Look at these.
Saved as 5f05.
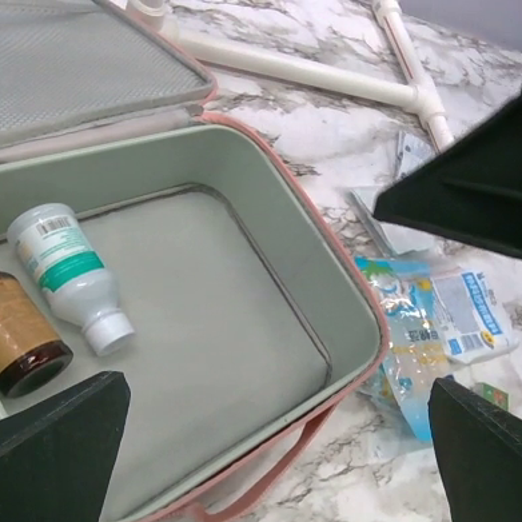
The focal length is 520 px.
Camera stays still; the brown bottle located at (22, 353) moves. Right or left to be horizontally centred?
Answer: Right
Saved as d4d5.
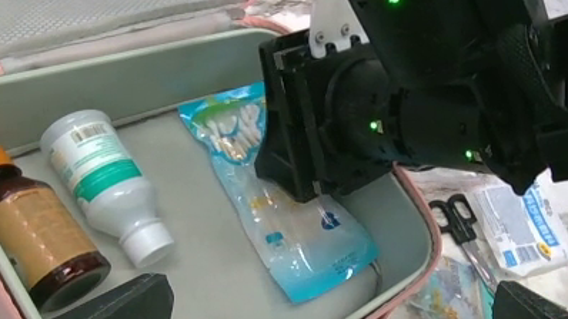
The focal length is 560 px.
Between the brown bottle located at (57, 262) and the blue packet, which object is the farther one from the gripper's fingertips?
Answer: The blue packet
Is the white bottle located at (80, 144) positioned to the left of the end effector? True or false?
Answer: True
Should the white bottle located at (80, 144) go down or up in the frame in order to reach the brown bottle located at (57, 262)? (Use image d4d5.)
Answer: Down
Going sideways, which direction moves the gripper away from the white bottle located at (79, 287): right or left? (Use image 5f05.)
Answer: Right
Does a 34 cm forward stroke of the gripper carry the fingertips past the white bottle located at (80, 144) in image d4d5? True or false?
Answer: True
